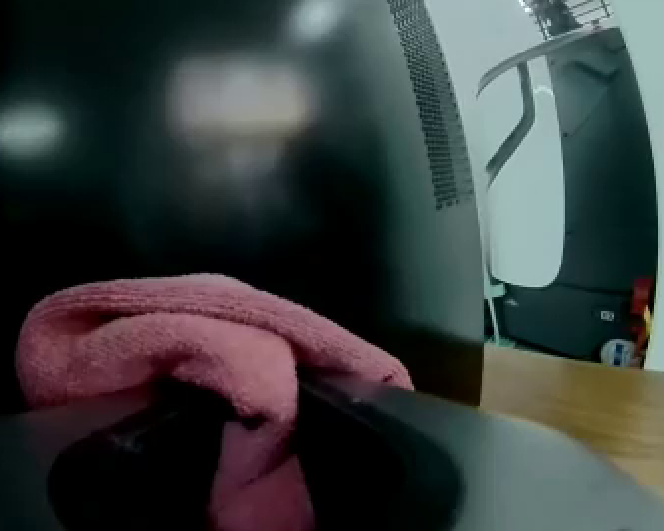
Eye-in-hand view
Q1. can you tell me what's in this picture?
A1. a pink cloth is bunched up in front of a glossy black surface, with a wooden surface and some white and dark grey equipment off to the right.

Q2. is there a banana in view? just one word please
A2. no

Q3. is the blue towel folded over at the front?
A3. the towel there is actually pink, not blue.

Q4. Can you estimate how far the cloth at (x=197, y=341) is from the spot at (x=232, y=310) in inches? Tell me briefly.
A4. Close to 0.6 inches.

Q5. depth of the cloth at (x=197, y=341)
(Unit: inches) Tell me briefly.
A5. The cloth at (x=197, y=341) sits about 3.4 inches away.

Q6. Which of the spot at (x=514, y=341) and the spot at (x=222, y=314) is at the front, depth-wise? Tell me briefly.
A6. Should be the spot at (x=222, y=314).

